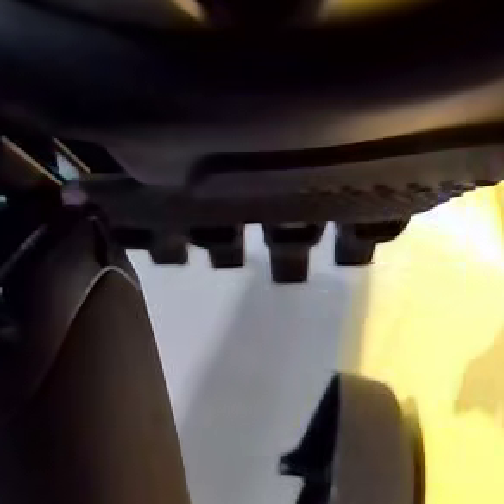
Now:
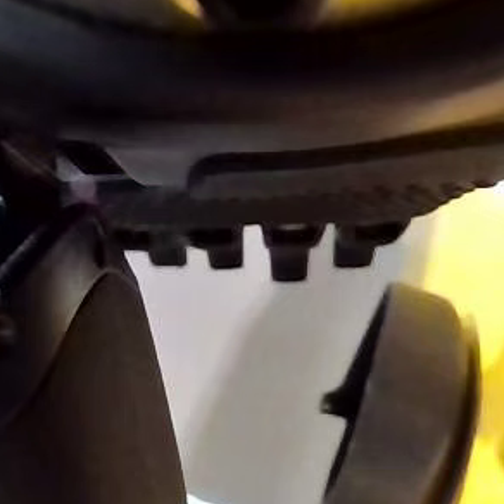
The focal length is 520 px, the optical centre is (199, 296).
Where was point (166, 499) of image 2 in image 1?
on the gripper
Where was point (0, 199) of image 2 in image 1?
on the gripper
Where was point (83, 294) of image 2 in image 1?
on the gripper
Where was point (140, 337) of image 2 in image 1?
on the gripper
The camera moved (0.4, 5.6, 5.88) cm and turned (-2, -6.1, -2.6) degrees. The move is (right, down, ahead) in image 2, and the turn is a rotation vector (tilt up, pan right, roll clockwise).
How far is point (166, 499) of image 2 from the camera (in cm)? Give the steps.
Same point in image 1: it moves with the camera, so can't triangulate
Estimated depth ~ 8.1 cm
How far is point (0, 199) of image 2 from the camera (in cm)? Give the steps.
Same point in image 1: it moves with the camera, so can't triangulate
Estimated depth ~ 6.0 cm
